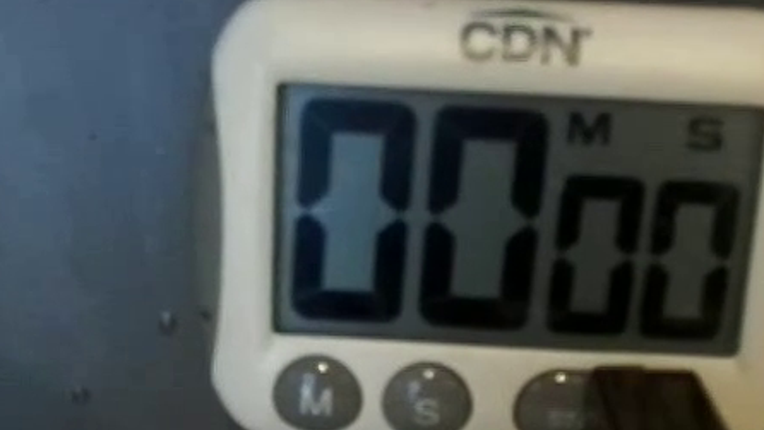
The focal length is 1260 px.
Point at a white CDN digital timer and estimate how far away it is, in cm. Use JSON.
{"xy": [519, 167], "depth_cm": 16.2}
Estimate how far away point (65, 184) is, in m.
0.190
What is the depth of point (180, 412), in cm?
20.0
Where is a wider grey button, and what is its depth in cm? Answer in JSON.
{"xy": [559, 424], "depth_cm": 17.1}
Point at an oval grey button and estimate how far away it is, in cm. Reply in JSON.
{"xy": [429, 398], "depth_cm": 17.0}
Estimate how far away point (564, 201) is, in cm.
16.3
